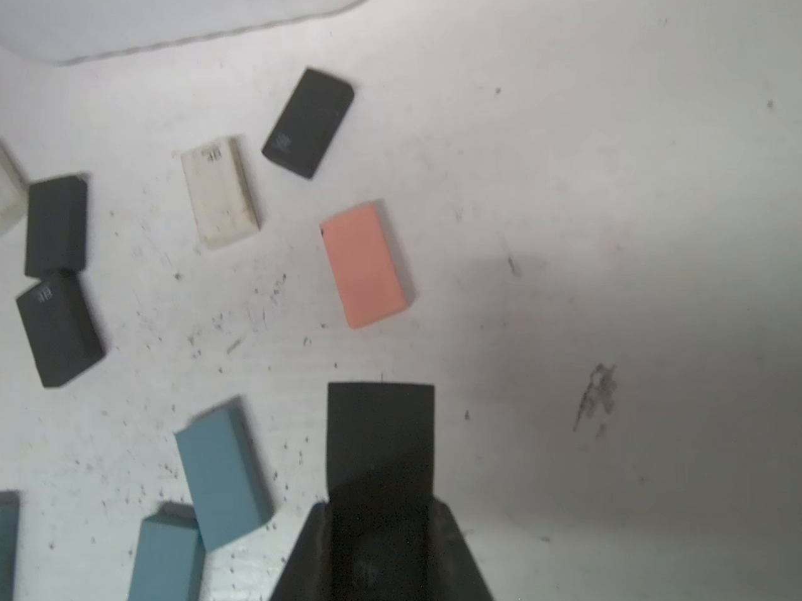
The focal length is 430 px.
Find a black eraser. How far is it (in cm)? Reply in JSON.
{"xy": [320, 100], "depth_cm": 19.5}
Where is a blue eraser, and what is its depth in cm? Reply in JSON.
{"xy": [168, 563], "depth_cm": 16.2}
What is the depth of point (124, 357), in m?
0.194
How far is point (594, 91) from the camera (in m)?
0.186
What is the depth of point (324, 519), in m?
0.086
